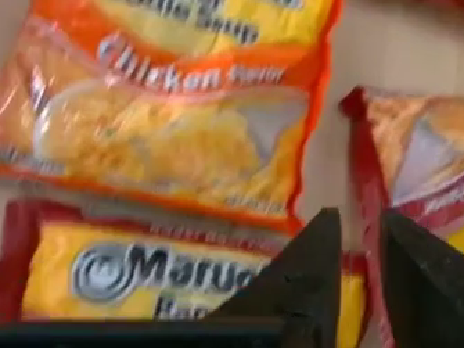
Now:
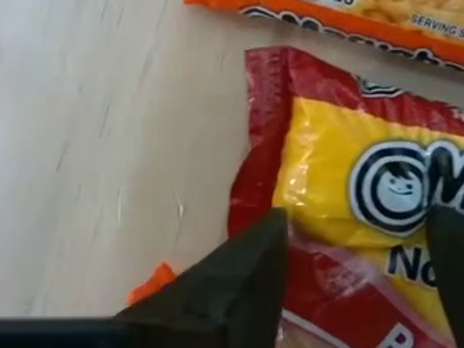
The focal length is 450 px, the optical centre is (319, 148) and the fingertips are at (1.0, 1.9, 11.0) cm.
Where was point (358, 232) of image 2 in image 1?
[77, 307]
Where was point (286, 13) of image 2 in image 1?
[21, 176]
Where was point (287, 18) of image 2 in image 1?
[23, 179]
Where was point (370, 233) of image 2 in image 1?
[85, 306]
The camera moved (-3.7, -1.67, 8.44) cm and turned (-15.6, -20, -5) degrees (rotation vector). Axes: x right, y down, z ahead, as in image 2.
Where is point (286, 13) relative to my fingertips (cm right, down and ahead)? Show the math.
Same point in image 1: (21, 176)
Lens distortion: small
With the camera's turn undone = (21, 176) rotated by (15.6, 20, 5) degrees = (211, 39)
Shift in x = 211 - 286 = -75 px
Pixels from centre = 211 - 319 = -108 px
Depth = (focal length × move right - pixels from centre × move ahead) / shift = (450 × (-3.7) - (-108) × 8.44) / (-75) = (-1665 - (-911.52)) / (-75) = -753.48 / (-75) = 10.0 cm
Right of the camera = (x - centre x) × depth / focal length = (286 - 319) × 10.0 / 450 = -0.7 cm
Down from the camera = (y - centre y) × depth / focal length = (13 - 148) × 10.0 / 450 = -3.0 cm
From the fingertips = (right, down, depth) - fingertips = (-0.7, -3.0, 10.0) - (1.0, 1.9, 11.0) = (-1.7, -4.9, -1.0) cm
Between the fingers? no
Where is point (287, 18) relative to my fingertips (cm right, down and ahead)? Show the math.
Same point in image 1: (23, 179)
Lens distortion: small
With the camera's turn undone = (23, 179) rotated by (15.6, 20, 5) degrees = (212, 42)
Shift in x = 212 - 287 = -75 px
Pixels from centre = 212 - 319 = -107 px
Depth = (focal length × move right - pixels from centre × move ahead) / shift = (450 × (-3.7) - (-107) × 8.44) / (-75) = (-1665 - (-903.08)) / (-75) = -761.92 / (-75) = 10.2 cm
Right of the camera = (x - centre x) × depth / focal length = (287 - 319) × 10.2 / 450 = -0.7 cm
Down from the camera = (y - centre y) × depth / focal length = (18 - 148) × 10.2 / 450 = -2.9 cm
From the fingertips = (right, down, depth) - fingertips = (-0.7, -2.9, 10.2) - (1.0, 1.9, 11.0) = (-1.7, -4.8, -0.8) cm
Between the fingers? no
